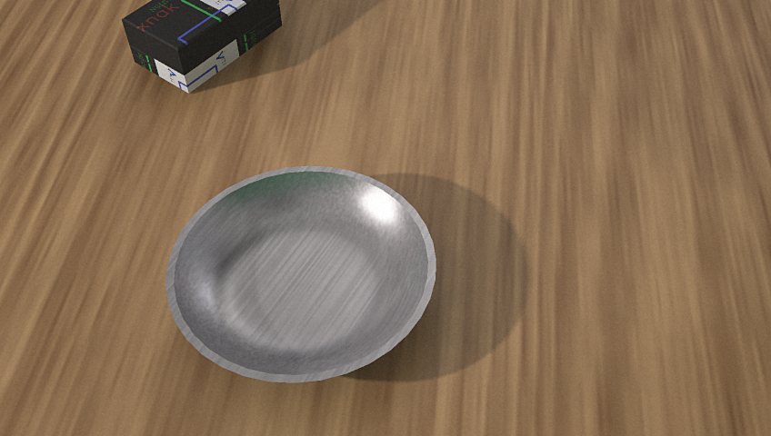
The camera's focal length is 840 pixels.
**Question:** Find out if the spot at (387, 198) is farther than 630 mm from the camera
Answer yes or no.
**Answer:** no

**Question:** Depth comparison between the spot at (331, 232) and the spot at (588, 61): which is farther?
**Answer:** the spot at (588, 61)

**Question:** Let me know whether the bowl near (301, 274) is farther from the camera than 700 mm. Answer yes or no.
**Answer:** no

